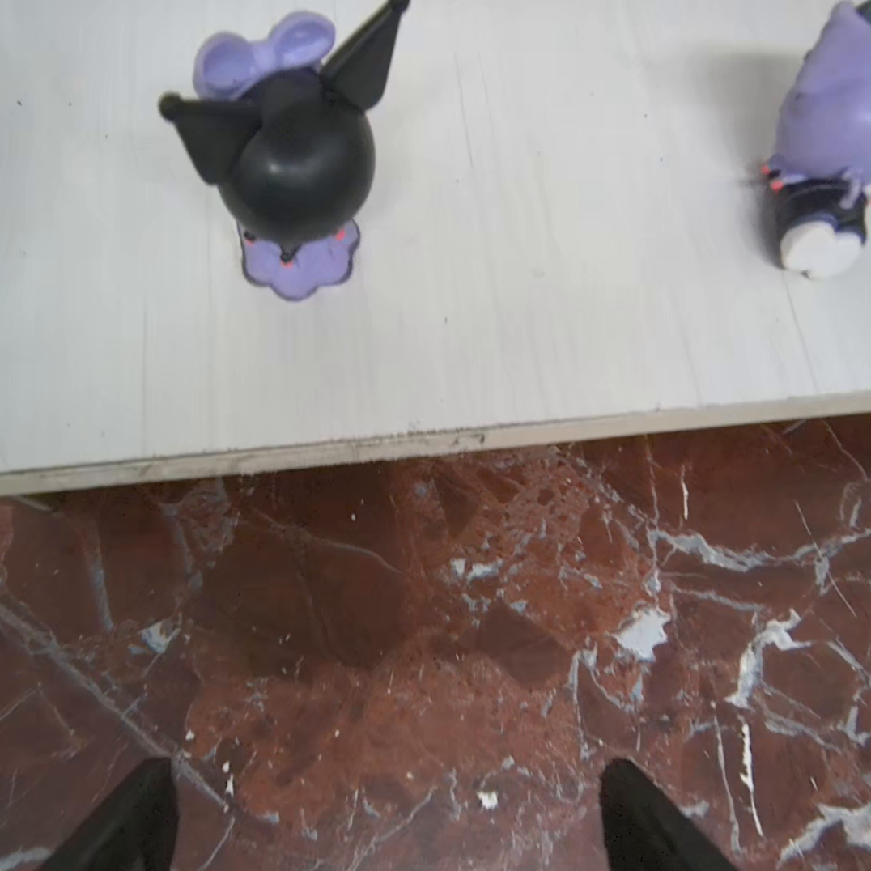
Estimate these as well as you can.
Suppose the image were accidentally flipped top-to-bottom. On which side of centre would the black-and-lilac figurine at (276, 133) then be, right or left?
Left
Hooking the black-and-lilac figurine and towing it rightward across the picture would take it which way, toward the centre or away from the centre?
Toward the centre
